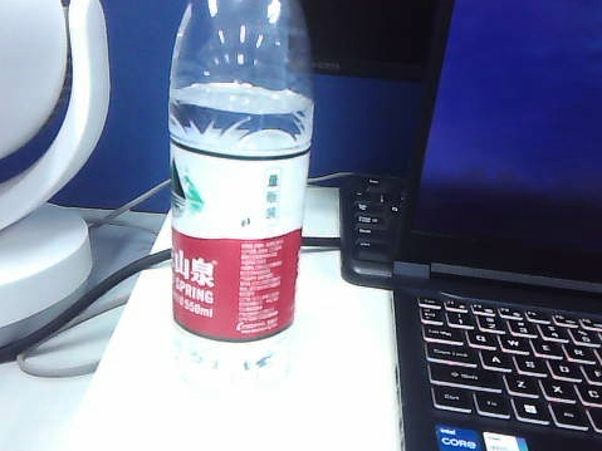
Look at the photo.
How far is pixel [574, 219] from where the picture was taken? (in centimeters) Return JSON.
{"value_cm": 36.6}
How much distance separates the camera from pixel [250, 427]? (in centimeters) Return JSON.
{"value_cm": 26.0}
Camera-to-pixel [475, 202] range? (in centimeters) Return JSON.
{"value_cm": 36.9}
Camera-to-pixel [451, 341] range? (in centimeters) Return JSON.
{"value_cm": 32.2}
